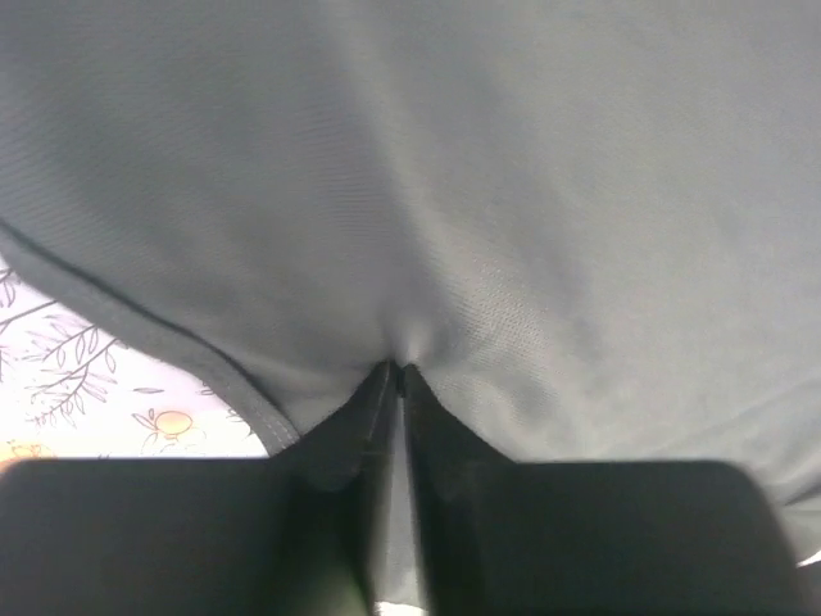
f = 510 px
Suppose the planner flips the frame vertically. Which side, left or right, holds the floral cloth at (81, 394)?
left
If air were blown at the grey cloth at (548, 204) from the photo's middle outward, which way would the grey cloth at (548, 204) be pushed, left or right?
right
